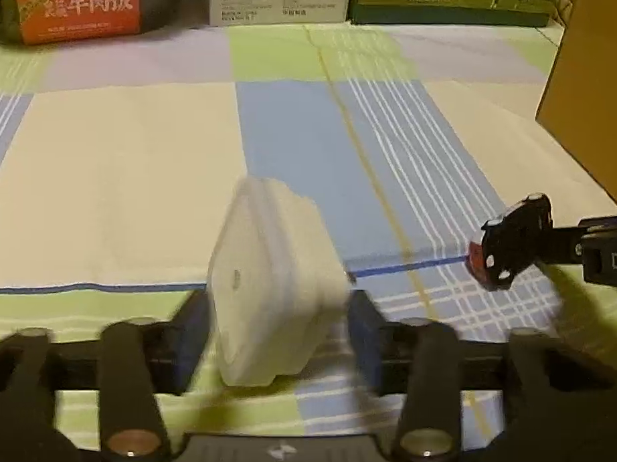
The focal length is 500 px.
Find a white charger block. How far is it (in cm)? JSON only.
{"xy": [276, 272], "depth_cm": 13.8}
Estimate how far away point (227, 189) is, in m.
0.266
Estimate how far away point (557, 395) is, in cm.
6.5
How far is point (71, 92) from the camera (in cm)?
32.5
